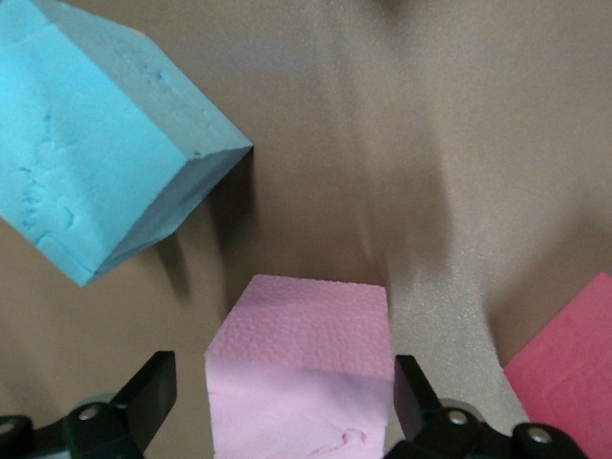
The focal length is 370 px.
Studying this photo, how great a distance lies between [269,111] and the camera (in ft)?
0.488

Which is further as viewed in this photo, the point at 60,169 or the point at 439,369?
the point at 439,369

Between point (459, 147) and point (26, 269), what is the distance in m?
0.219

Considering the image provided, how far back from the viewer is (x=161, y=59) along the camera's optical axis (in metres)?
0.139

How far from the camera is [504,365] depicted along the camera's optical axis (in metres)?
0.167

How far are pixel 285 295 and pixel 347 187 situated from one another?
5.1 centimetres

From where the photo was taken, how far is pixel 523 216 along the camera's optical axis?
146mm

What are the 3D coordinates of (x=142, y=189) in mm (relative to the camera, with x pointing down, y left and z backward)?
(-12, 47, -103)

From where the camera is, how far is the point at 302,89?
144 millimetres

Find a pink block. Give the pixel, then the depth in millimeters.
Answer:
(301,373), 113 millimeters

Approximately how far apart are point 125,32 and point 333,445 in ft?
0.518

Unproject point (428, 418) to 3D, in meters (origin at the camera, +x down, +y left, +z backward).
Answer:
(0.057, -0.037, -0.113)

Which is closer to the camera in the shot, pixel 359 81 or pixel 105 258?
pixel 105 258

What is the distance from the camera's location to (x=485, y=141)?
14.0 centimetres

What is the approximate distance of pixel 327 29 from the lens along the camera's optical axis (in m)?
0.136

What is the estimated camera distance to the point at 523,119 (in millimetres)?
136

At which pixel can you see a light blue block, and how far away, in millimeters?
(105, 143), 101 millimeters

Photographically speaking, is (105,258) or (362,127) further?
(362,127)
